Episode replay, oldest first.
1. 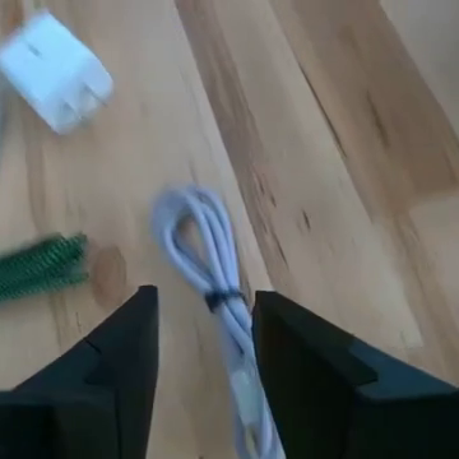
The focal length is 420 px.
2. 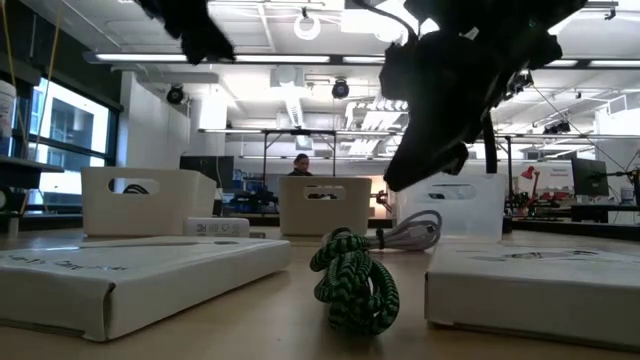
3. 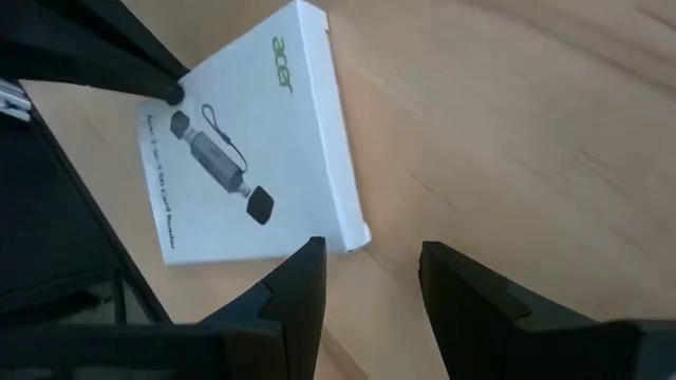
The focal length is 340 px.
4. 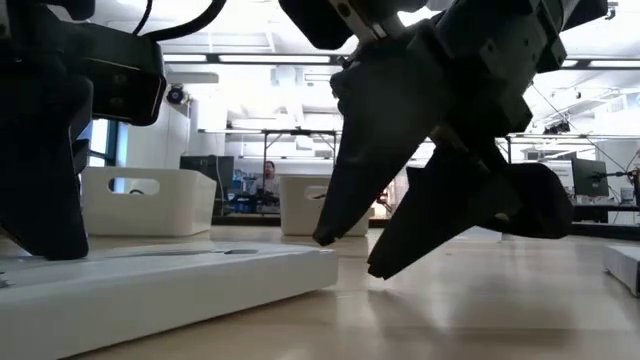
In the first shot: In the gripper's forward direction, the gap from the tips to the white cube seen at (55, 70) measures 110 millimeters.
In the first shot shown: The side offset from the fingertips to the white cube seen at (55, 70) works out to 65 millimeters to the left.
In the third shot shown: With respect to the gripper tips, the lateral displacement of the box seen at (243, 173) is 51 millimeters to the left.
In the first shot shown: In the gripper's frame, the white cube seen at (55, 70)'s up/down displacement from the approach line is 58 millimeters up.
